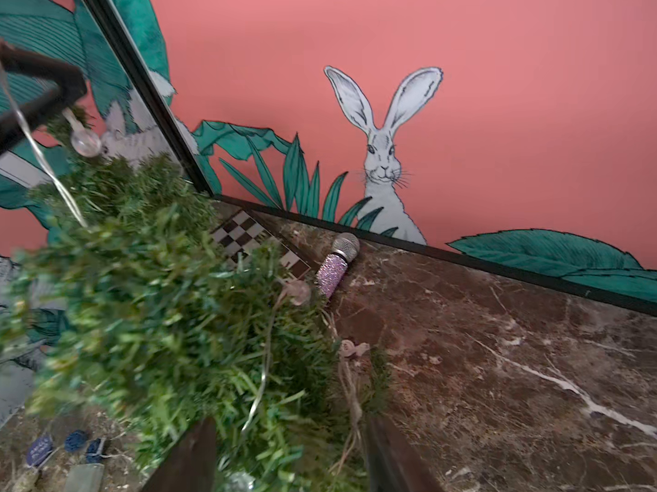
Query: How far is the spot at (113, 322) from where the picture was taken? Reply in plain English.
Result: The spot at (113, 322) sits 9.3 centimetres from the camera.
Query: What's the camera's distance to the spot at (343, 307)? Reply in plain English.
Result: From the look of it, the spot at (343, 307) is 54.6 centimetres from the camera.
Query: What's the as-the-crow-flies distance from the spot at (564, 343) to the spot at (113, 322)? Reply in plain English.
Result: The straight-line distance between the spot at (564, 343) and the spot at (113, 322) is 53.7 centimetres.
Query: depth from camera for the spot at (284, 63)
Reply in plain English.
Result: The distance between the lens and the spot at (284, 63) is 50.4 centimetres.
